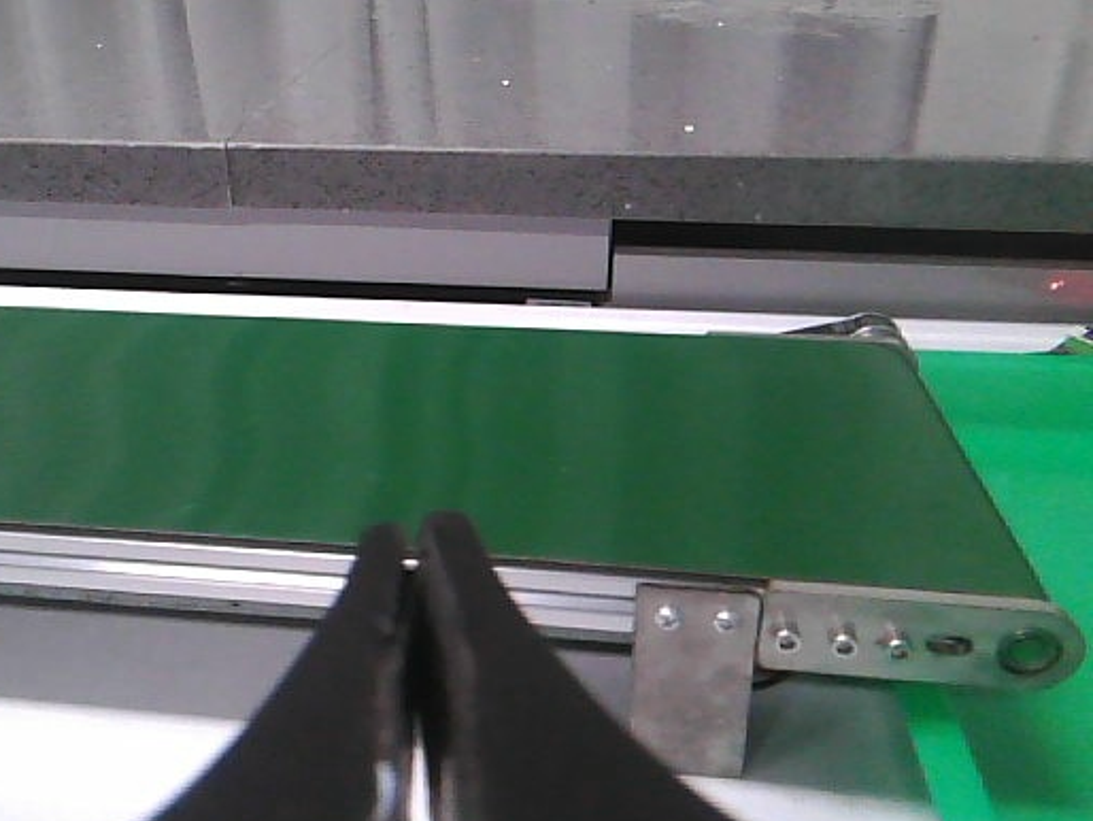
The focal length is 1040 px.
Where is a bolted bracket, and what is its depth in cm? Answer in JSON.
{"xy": [694, 658], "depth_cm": 30.2}
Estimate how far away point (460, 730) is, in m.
0.075
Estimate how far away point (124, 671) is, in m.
0.365
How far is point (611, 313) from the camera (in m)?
0.612
